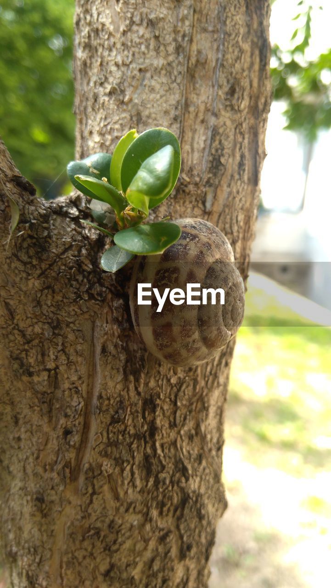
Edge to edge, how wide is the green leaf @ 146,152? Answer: Maybe 1.2 cm.
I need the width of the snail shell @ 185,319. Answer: I'd estimate 2.6 cm.
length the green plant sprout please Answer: It's 3.0 cm long.
